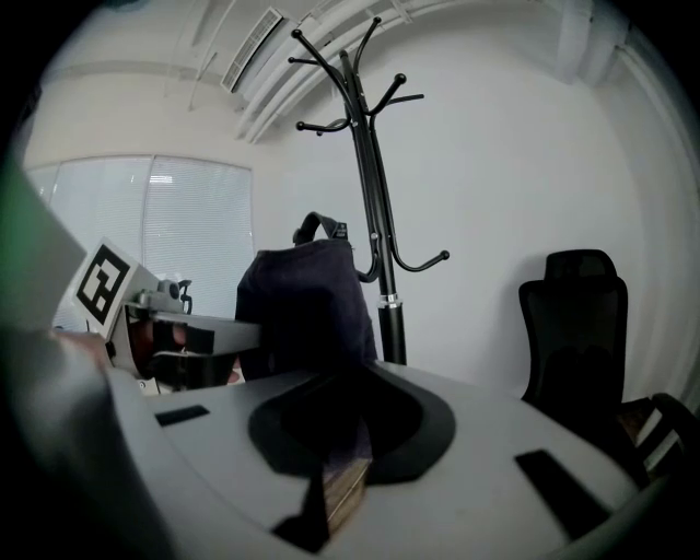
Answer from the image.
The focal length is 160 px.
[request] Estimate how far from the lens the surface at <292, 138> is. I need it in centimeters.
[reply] 148.9 centimeters
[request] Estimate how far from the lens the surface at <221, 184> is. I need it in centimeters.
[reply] 134.5 centimeters
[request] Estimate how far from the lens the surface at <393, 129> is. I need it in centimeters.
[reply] 81.7 centimeters
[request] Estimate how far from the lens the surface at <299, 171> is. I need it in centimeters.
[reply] 143.0 centimeters
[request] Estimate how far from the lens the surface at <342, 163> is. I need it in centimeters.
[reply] 109.6 centimeters
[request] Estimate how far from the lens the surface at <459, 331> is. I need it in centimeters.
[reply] 76.6 centimeters
